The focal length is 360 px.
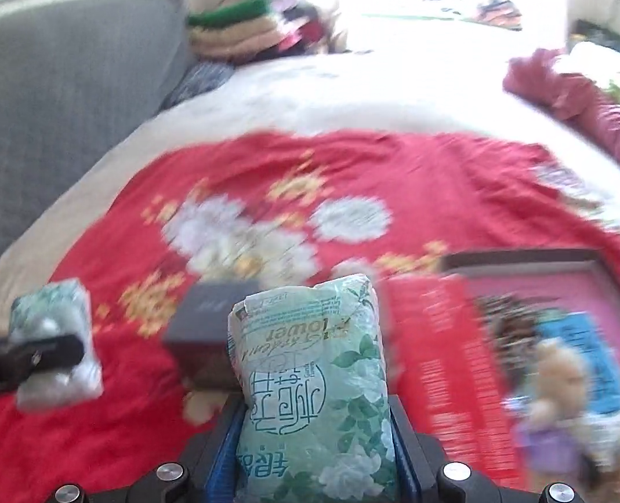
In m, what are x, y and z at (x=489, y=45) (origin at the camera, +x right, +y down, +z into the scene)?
(1.416, -1.759, 2.319)

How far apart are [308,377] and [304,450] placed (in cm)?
2.1

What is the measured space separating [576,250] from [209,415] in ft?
1.44

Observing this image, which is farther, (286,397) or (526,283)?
(526,283)

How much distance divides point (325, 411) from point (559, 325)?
323 mm

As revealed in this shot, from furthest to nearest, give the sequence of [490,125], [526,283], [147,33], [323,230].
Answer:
[147,33] > [490,125] > [323,230] > [526,283]

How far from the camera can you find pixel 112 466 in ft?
0.78

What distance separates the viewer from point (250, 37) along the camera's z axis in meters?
1.63

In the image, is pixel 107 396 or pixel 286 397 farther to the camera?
pixel 107 396

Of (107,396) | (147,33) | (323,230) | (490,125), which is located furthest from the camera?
(147,33)

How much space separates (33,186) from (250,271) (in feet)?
2.21

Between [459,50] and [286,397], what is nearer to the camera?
[286,397]

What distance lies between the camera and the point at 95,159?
2.936 ft

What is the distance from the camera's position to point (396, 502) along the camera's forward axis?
2.89 inches

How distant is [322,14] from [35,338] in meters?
2.69

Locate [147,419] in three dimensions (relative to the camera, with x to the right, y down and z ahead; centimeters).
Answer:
(-15.2, 14.8, 27.7)

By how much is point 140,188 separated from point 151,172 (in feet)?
0.15

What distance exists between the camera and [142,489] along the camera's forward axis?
5.9 centimetres

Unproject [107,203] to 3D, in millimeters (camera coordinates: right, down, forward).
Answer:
(-399, -109, 627)

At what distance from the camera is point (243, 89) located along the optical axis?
1205mm

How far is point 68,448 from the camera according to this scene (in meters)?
0.24

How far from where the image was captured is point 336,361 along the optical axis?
0.10 meters

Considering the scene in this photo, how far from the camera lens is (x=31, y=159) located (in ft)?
2.16
